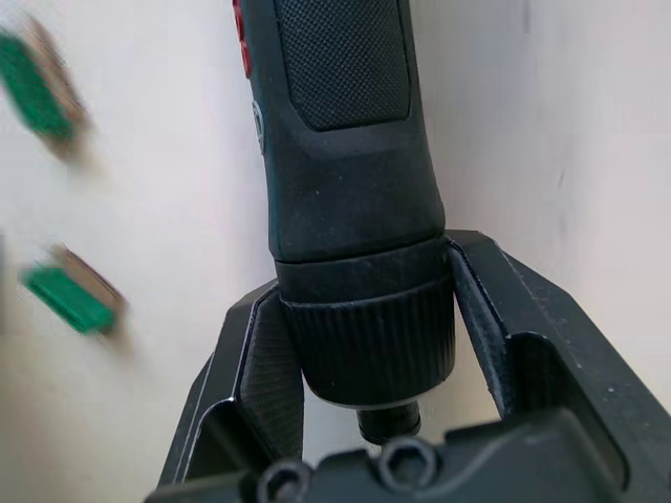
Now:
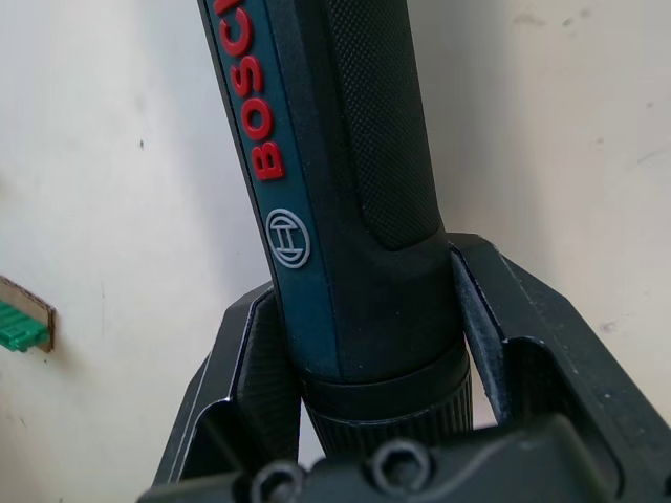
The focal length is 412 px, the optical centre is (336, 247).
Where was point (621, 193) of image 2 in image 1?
out of view
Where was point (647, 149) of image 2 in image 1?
out of view
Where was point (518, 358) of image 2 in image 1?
on the gripper
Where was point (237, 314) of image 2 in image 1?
on the gripper
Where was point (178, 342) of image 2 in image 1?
hidden
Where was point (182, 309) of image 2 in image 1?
hidden
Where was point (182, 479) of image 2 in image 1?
on the gripper
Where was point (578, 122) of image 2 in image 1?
out of view
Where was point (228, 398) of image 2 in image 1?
on the gripper
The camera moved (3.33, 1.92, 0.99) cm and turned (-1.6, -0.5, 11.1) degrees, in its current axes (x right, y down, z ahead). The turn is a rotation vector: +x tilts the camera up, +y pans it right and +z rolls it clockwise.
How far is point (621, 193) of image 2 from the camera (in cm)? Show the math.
In image 1: out of view, so can't triangulate
Estimated depth ≈ 9.1 cm
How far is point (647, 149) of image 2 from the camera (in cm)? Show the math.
In image 1: out of view, so can't triangulate
Estimated depth ≈ 8.7 cm
